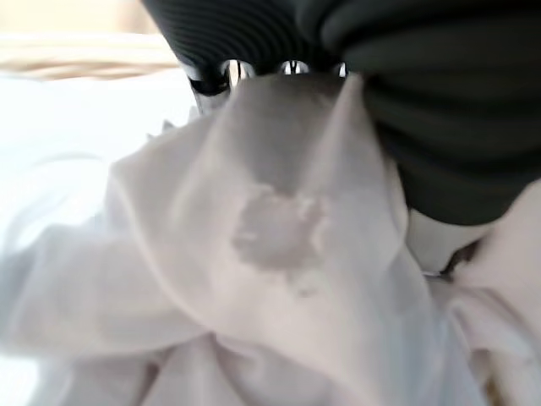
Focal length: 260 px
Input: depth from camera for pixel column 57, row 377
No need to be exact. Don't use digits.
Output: nine centimetres
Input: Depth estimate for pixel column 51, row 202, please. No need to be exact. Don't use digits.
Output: sixteen centimetres
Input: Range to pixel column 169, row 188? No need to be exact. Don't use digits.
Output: eight centimetres
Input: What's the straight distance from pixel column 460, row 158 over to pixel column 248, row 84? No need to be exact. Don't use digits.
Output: six centimetres
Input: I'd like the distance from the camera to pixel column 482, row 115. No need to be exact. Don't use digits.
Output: five centimetres
